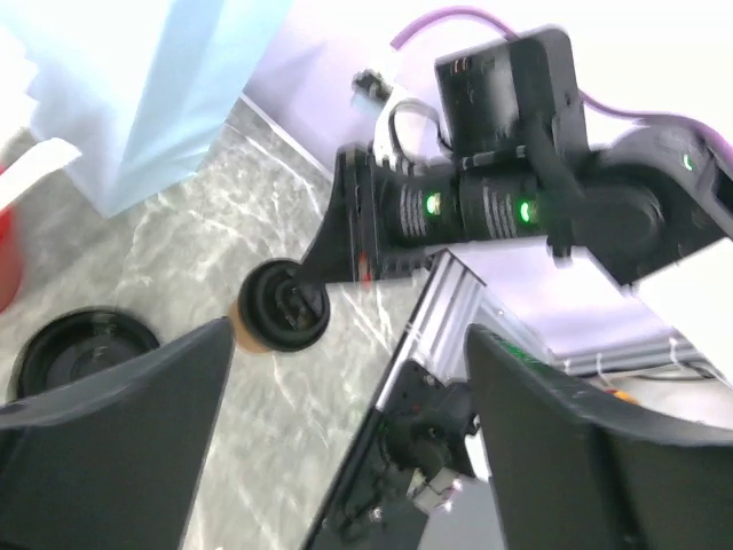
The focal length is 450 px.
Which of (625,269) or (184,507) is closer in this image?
(184,507)

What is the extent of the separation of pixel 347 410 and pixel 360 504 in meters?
0.099

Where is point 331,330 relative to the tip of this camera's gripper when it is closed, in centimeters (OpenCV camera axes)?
(-3.4, 4.5, 38.8)

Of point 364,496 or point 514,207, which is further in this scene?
point 364,496

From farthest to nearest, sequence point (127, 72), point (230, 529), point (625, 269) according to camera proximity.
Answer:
point (230, 529), point (127, 72), point (625, 269)

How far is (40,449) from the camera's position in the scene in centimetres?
6.4

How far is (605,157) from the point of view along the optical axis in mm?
217

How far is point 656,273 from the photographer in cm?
22.3

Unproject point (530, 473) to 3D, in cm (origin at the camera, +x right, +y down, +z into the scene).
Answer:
(3.5, 4.1, 9.3)

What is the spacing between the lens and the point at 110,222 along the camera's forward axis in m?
0.437

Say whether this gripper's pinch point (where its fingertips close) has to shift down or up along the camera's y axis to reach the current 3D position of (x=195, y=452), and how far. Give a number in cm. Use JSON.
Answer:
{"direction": "down", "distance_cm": 3.0}

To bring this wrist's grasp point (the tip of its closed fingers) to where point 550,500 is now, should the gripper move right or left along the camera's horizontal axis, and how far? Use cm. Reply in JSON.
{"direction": "right", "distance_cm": 4.1}

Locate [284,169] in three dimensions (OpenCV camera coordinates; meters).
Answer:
(-0.103, -0.139, 0.574)

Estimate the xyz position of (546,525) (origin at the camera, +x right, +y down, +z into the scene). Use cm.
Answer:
(3.5, 4.7, 8.5)

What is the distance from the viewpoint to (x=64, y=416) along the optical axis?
0.234 ft

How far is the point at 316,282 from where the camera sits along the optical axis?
0.364 meters

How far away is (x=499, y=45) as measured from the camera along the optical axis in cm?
22.9

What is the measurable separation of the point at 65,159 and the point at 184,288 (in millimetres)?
232

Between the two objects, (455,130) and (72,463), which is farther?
(455,130)

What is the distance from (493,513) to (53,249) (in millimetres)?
591

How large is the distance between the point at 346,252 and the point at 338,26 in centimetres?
29.6

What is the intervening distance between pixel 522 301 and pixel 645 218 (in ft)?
1.714

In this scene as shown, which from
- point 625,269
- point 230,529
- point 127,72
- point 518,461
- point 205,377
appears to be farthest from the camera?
point 230,529

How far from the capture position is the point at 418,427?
435mm

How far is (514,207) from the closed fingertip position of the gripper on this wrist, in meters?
0.152

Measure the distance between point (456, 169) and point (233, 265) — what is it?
29.9 centimetres

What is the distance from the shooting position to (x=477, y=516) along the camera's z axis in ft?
1.866
